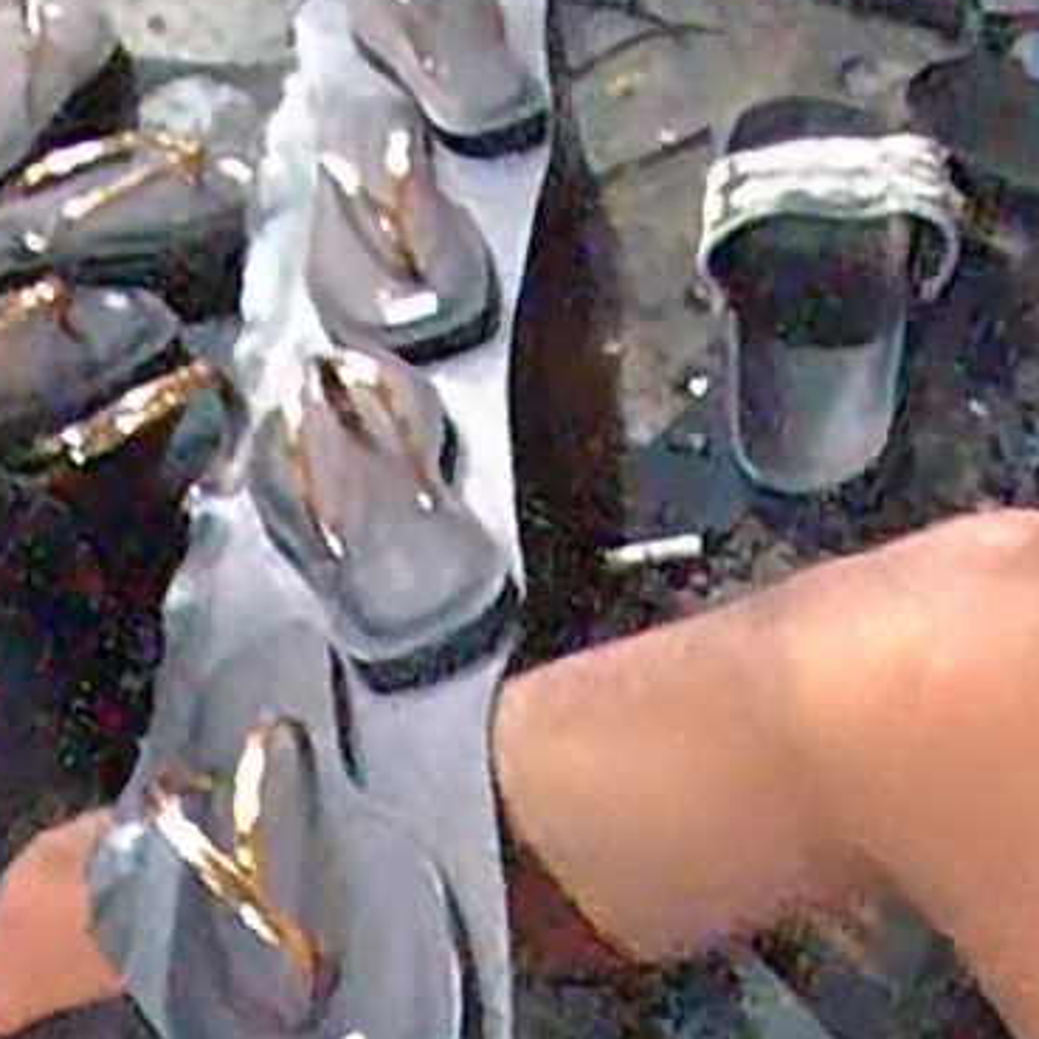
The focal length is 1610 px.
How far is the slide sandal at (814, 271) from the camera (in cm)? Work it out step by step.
Edges: (836, 99), (798, 494)
True size ≈ 19.5 cm
Size in pixels = √((836 − 798)² + (494 − 99)²) = 397 px
Distance from the camera = focal length × true size / size in pixels = 1610 × 19.5 / 397 = 79.1 cm
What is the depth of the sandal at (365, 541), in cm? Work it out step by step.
Edges: (306, 357), (442, 681)
True size ≈ 14.1 cm
Size in pixels = √((442 − 306)² + (681 − 357)²) = 351 px
Distance from the camera = focal length × true size / size in pixels = 1610 × 14.1 / 351 = 64.7 cm
